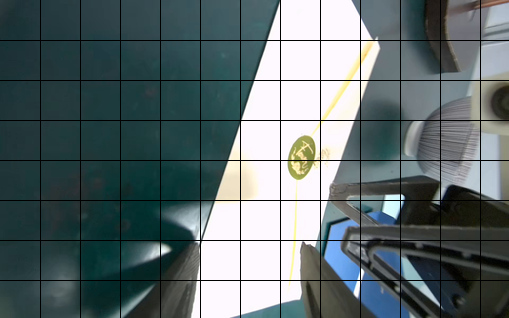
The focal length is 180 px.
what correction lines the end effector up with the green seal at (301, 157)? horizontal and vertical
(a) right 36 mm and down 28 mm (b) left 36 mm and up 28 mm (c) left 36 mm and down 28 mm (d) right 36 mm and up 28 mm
(d)
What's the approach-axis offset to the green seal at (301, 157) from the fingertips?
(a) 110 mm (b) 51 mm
(b)
